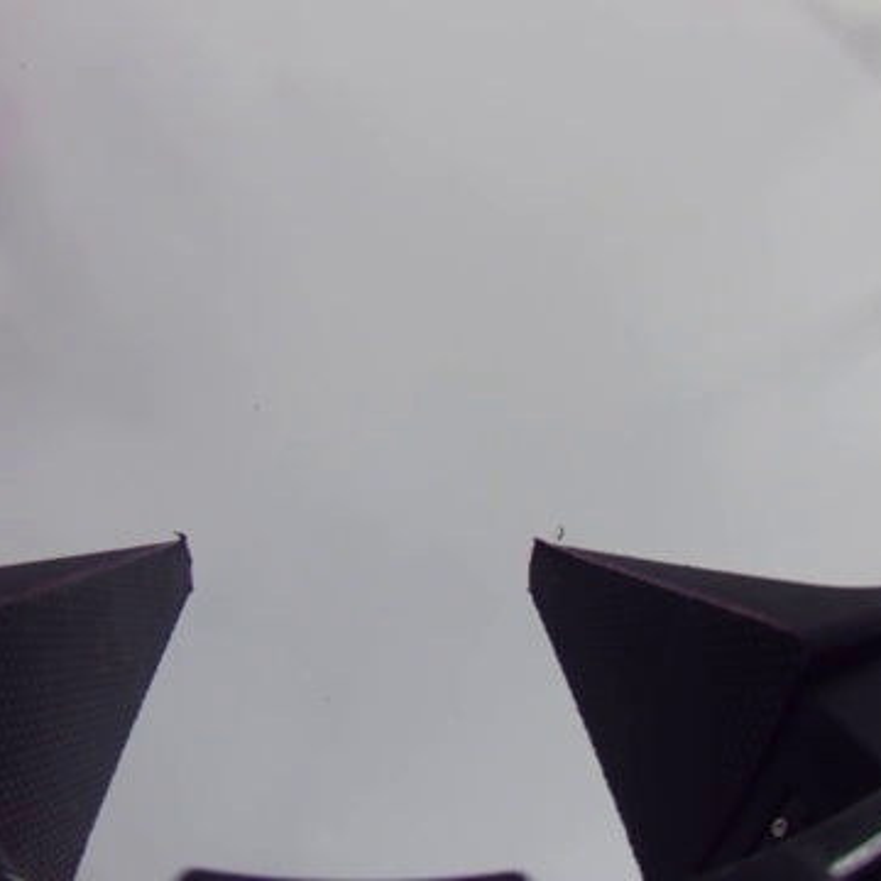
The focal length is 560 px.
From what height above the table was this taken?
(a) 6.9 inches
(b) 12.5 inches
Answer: (a) 6.9 inches
